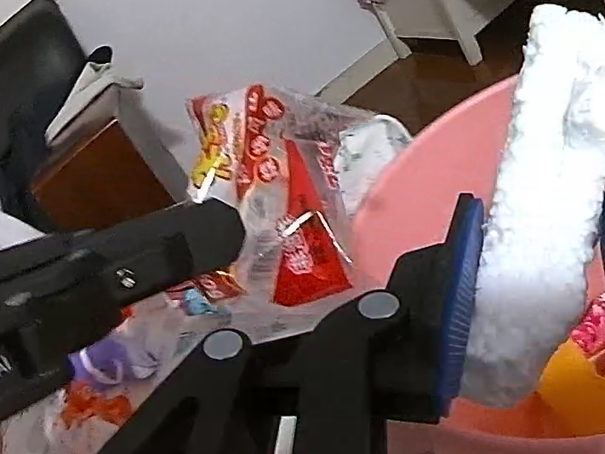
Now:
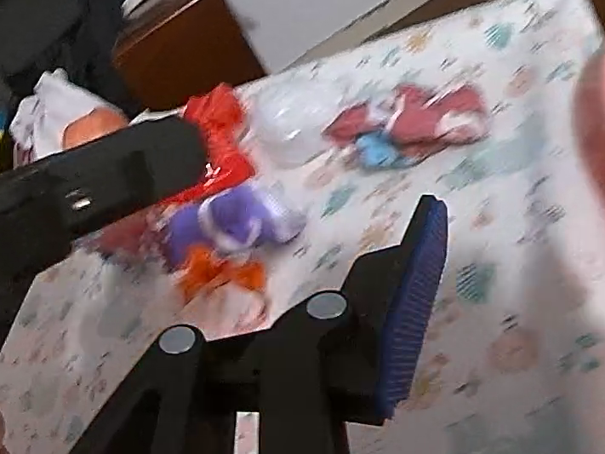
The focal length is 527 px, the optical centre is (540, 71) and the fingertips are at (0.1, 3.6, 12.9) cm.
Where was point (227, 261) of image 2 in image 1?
[96, 396]
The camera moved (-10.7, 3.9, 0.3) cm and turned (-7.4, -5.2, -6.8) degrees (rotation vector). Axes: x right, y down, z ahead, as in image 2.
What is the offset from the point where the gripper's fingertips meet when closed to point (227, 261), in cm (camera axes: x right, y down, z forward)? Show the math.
In image 1: (96, 396)
Lens distortion: too large to triangulate
Depth: about 24.1 cm
Right of the camera: about -17.4 cm
Down from the camera: about 10.6 cm
Offset = (right, down, depth) - fingertips = (-17.4, 10.6, 24.1) - (0.1, 3.6, 12.9) = (-17.5, 7.0, 11.2) cm
Between the fingers? no
